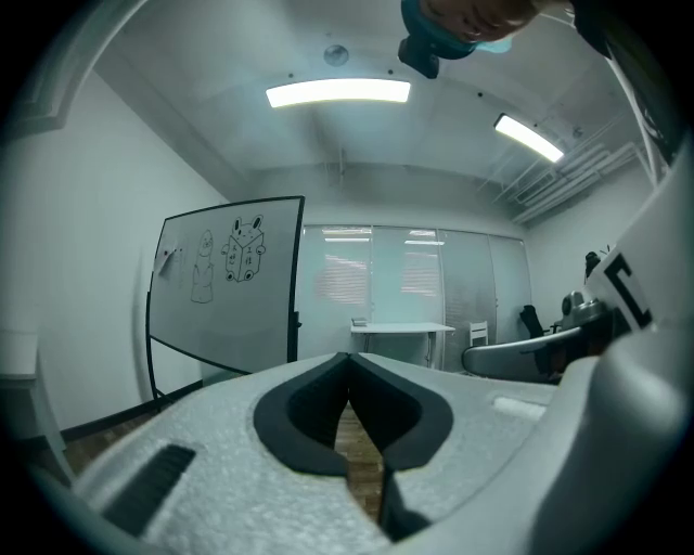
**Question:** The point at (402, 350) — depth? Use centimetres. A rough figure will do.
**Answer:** about 220cm

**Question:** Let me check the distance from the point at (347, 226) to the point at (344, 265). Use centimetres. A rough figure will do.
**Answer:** about 65cm

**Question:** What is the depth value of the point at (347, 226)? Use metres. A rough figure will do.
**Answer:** about 2.60m

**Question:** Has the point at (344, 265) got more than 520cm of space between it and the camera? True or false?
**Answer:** false

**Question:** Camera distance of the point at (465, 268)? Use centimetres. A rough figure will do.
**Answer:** about 242cm

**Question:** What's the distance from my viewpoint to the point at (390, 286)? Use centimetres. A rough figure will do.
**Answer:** about 243cm

